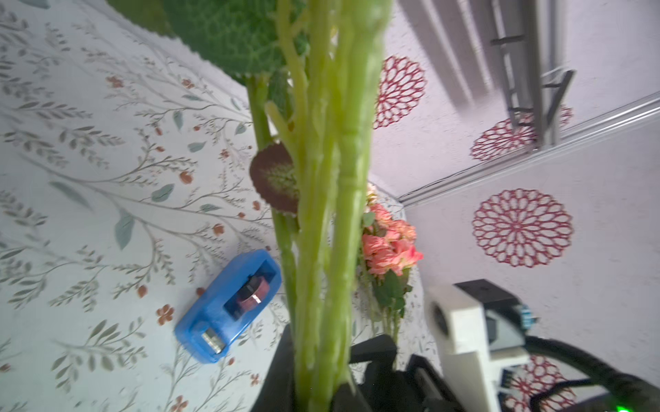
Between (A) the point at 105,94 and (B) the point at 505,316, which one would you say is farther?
(A) the point at 105,94

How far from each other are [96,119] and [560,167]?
0.937 m

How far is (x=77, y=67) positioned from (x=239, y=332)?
0.306 meters

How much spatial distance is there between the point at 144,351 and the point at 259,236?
6.38 inches

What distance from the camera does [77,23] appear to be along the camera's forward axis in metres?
0.251

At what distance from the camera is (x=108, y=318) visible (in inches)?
7.68

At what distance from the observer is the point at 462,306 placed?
0.135 m

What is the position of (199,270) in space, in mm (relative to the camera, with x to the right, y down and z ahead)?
(-127, 70, 258)

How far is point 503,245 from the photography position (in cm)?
64.5

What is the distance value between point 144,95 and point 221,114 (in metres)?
0.096

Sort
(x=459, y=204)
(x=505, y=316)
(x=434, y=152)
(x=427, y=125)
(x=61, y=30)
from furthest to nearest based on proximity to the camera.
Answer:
(x=459, y=204) → (x=434, y=152) → (x=427, y=125) → (x=61, y=30) → (x=505, y=316)

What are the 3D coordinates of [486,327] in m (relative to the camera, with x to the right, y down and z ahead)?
(0.100, 0.067, 0.132)

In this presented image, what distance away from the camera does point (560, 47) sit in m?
0.355

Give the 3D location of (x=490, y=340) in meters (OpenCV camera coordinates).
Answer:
(0.102, 0.074, 0.133)

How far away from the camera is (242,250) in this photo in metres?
0.300

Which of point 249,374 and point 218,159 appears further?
point 218,159

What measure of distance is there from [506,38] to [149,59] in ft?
1.428

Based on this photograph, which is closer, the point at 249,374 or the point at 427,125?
the point at 249,374

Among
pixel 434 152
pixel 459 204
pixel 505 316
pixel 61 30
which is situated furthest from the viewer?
pixel 459 204

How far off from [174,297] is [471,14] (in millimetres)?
531

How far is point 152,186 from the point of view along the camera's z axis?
251mm

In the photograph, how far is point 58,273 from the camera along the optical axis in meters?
0.184

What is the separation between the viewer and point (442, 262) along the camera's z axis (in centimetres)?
74.1
